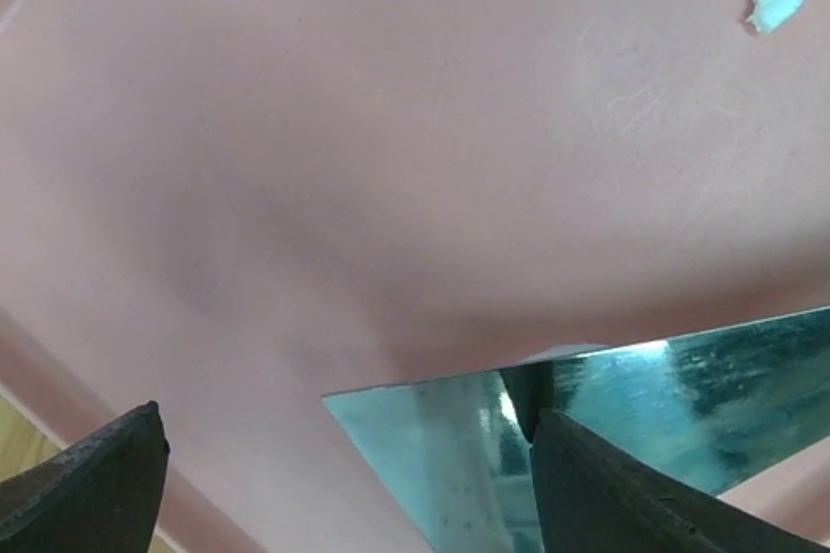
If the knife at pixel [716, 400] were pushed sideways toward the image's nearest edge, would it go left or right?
Right.

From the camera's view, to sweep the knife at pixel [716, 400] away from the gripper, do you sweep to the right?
Yes.

